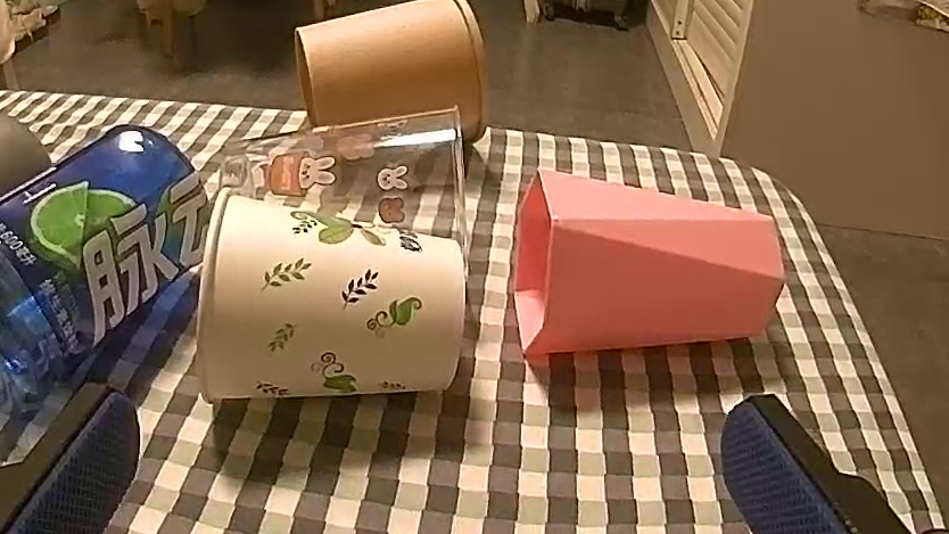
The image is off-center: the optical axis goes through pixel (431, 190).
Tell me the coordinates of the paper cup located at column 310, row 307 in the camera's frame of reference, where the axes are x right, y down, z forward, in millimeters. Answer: (-37, 35, 205)
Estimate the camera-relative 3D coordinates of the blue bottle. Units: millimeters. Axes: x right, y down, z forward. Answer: (-130, 32, 193)
